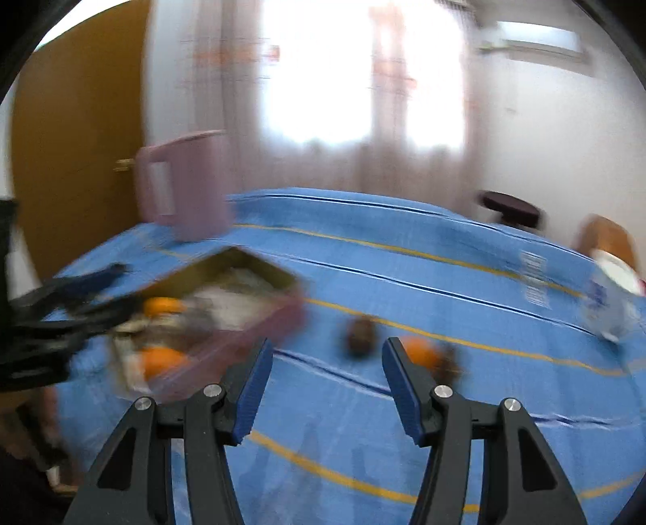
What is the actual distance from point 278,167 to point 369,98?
26.81 inches

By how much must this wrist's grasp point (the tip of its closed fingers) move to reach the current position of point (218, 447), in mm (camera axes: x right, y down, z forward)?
(-30, 9, -78)

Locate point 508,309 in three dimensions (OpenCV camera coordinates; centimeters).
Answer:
(23.1, 4.0, 25.1)

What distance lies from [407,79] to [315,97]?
2.212 ft

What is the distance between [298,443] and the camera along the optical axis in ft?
0.477

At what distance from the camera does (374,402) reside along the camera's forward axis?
17.3cm

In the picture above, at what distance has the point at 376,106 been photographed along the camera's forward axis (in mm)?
1122

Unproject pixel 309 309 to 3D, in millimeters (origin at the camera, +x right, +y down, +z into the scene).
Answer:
(-18, 34, 271)

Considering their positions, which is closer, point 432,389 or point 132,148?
point 432,389

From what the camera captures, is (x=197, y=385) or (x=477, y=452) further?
(x=197, y=385)

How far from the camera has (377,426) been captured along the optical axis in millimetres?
155

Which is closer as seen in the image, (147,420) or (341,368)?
(147,420)

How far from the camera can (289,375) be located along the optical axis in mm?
197

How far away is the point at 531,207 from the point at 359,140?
4.883ft

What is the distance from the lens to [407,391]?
77 millimetres

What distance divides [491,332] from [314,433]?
0.681ft

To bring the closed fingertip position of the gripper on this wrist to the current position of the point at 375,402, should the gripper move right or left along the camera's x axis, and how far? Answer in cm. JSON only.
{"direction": "right", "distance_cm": 3.8}

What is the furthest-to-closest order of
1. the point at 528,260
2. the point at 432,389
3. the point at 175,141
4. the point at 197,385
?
the point at 175,141, the point at 528,260, the point at 197,385, the point at 432,389

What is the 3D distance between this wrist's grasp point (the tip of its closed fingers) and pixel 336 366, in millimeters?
86

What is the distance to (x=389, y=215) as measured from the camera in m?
0.398

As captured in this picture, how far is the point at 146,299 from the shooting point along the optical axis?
0.228 m

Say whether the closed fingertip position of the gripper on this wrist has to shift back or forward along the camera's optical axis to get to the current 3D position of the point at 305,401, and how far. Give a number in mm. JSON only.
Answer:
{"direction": "forward", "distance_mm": 47}

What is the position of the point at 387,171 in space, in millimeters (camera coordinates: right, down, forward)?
(369, -637, 1347)

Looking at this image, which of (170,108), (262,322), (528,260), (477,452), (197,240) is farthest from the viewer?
(170,108)

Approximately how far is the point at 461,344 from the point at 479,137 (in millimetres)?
2380

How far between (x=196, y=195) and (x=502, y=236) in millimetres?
543

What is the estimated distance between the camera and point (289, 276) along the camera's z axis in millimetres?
255
